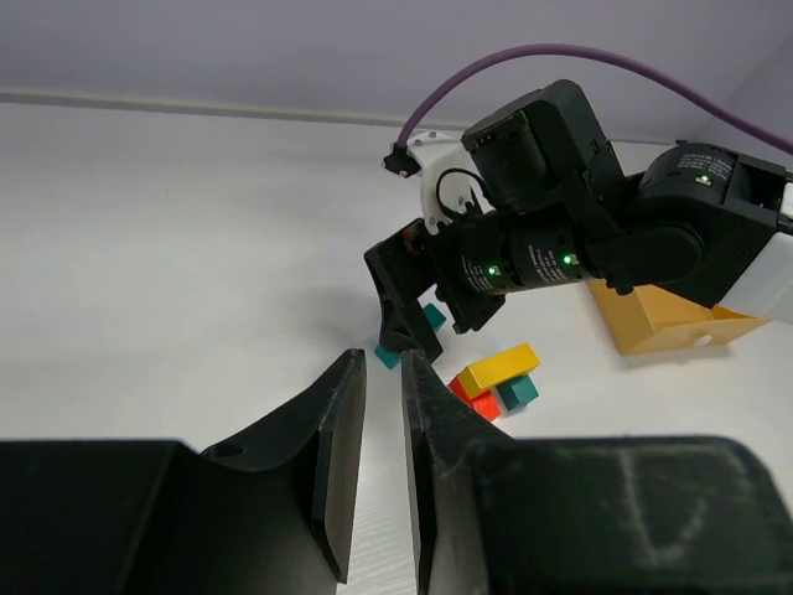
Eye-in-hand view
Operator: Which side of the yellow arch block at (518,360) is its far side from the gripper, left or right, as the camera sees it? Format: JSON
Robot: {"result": "right"}
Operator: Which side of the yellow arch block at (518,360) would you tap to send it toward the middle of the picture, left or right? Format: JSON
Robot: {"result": "right"}
